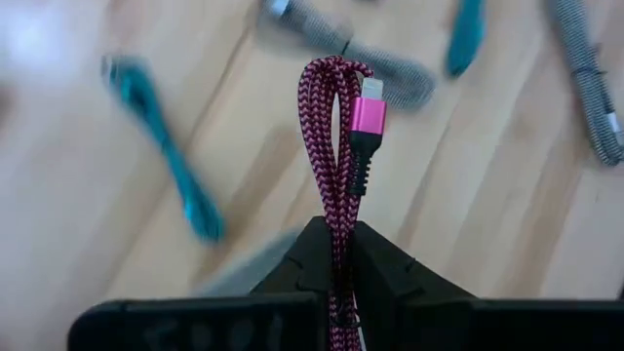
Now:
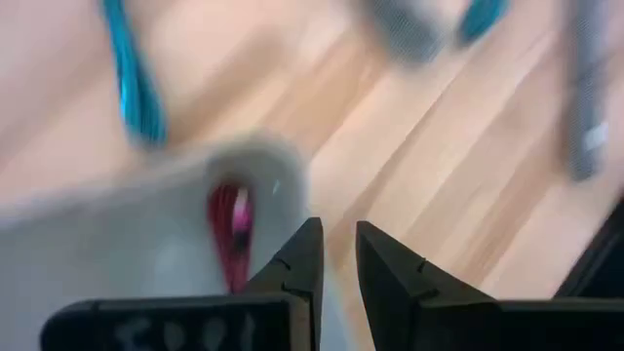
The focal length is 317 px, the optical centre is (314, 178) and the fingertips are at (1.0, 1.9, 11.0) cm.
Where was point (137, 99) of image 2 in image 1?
[199, 209]
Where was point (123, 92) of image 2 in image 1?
[187, 207]
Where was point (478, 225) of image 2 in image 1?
[517, 231]
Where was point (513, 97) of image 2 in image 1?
[518, 106]
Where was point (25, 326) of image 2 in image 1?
out of view
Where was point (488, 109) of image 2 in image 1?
[496, 125]
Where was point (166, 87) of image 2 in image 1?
[217, 190]
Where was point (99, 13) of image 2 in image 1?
[157, 150]
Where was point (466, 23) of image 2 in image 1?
[450, 61]
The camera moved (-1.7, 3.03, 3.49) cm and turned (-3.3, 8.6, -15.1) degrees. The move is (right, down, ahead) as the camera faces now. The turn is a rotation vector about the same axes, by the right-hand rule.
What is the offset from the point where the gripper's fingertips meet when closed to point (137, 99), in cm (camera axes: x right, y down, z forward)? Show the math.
Same point in image 1: (199, 209)
Lens distortion: small
With the camera's turn undone = (199, 209) rotated by (3.3, -8.6, 15.1) degrees = (140, 153)
Shift in y = 153 - 99 = 54 px
Pixels from centre = 153 - 178 = -25 px
Depth = (focal length · move down - pixels from centre · move ahead) / shift = (317 · 3.03 - (-25) · 3.49) / 54 = (960.51 - (-87.25)) / 54 = 1047.76 / 54 = 19.4 cm
Right of the camera = (x - centre x) · depth / focal length = (137 - 314) · 19.4 / 317 = -10.8 cm
Down from the camera = (y - centre y) · depth / focal length = (99 - 178) · 19.4 / 317 = -4.8 cm
From the fingertips = (right, down, depth) - fingertips = (-10.8, -4.8, 19.4) - (1.0, 1.9, 11.0) = (-11.8, -6.7, 8.4) cm
Between the fingers? no
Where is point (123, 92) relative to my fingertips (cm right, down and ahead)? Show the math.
Same point in image 1: (187, 207)
Lens distortion: small
With the camera's turn undone = (187, 207) rotated by (3.3, -8.6, 15.1) degrees = (127, 147)
Shift in y = 147 - 92 = 55 px
Pixels from centre = 147 - 178 = -31 px
Depth = (focal length · move down - pixels from centre · move ahead) / shift = (317 · 3.03 - (-31) · 3.49) / 55 = (960.51 - (-108.19)) / 55 = 1068.7 / 55 = 19.4 cm
Right of the camera ≈ -11.8 cm
Down from the camera ≈ -5.4 cm
From the fingertips = (right, down, depth) - fingertips = (-11.8, -5.4, 19.4) - (1.0, 1.9, 11.0) = (-12.8, -7.3, 8.4) cm
Between the fingers? no
